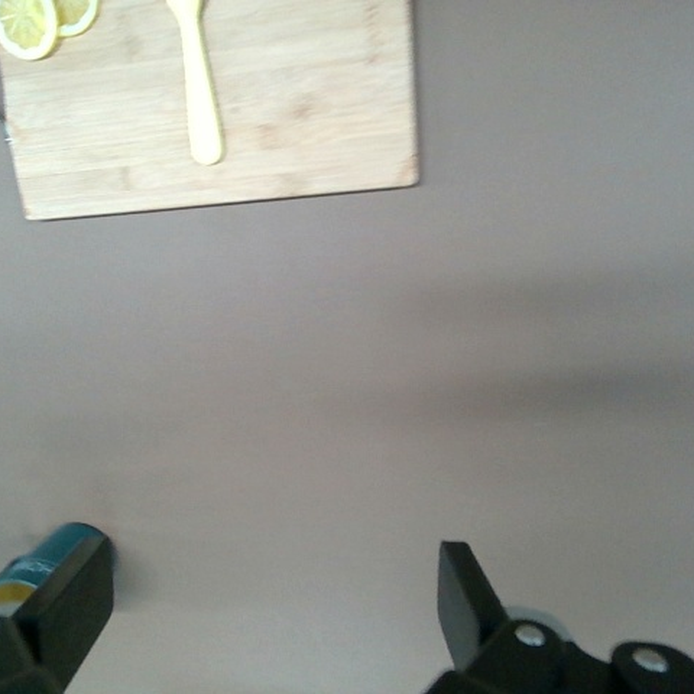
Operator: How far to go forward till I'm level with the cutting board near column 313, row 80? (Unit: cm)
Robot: Close to 28.2 cm.
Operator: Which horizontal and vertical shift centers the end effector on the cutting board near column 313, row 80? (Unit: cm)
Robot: Approximately 0.9 cm to the right and 23.0 cm up.
